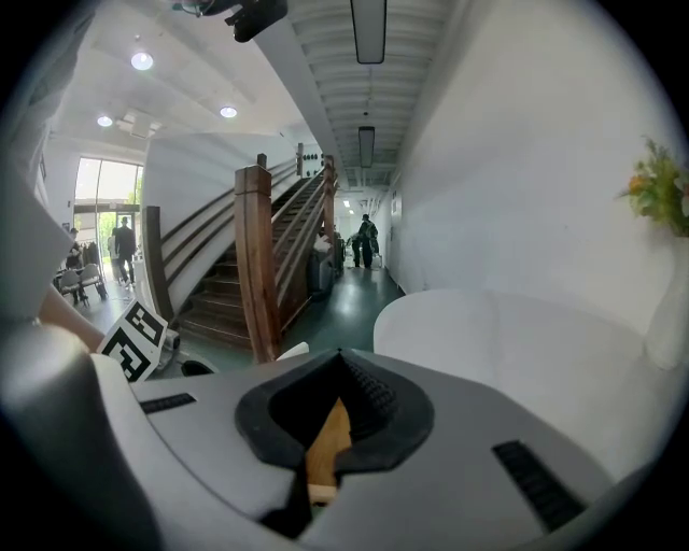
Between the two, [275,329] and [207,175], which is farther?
[207,175]

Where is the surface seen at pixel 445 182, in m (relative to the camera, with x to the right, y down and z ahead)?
(0.808, -0.711, 1.092)

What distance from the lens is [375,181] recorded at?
3749 millimetres

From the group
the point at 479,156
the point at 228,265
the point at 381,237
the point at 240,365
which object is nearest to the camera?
the point at 479,156

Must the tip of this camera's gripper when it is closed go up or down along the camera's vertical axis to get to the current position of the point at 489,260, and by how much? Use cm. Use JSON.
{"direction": "up", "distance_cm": 10.5}

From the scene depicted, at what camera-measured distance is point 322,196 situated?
8.047 feet

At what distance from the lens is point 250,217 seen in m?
0.783

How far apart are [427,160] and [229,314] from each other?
249.9 cm

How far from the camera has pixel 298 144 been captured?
172.91 inches

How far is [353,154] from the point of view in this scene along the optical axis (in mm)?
2841

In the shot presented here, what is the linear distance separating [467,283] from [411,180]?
1728mm

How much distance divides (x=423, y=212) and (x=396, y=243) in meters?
1.345

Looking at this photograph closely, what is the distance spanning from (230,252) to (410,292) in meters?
2.587

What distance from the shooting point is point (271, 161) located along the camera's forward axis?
313.4 cm

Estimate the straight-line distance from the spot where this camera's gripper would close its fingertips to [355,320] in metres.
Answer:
1.718

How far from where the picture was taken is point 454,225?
1.012 meters

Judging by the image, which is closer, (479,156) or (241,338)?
(479,156)

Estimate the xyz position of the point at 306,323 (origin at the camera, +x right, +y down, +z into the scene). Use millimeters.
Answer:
(-407, 562, 1686)

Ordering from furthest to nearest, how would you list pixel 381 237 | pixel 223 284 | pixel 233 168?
pixel 381 237, pixel 233 168, pixel 223 284

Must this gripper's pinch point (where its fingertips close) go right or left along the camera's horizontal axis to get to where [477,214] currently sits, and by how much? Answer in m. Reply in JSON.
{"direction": "right", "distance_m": 0.760}

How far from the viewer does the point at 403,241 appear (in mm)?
2505

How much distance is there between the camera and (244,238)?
0.811m

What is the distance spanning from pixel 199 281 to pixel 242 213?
63.08 inches

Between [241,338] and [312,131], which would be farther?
[312,131]

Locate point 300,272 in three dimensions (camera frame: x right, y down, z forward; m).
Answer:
(-0.507, 0.019, 1.876)

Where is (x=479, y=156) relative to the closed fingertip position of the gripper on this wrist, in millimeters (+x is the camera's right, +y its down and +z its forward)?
(756, -688, 528)

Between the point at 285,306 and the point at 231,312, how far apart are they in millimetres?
541
